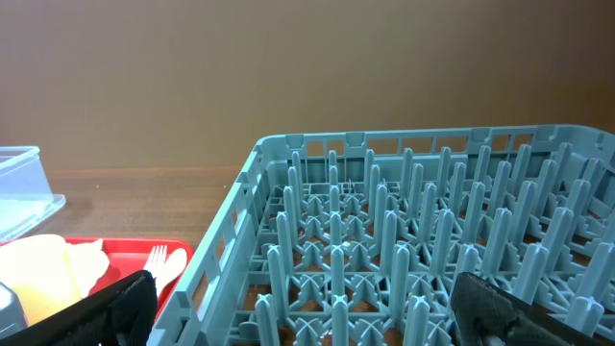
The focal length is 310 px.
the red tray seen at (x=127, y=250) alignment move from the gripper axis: Left 0.232 metres / down 0.188 metres.
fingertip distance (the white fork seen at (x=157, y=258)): 0.342 metres.
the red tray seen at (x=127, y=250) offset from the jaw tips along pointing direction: 0.250 metres.
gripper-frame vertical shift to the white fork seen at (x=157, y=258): Down 0.181 metres.
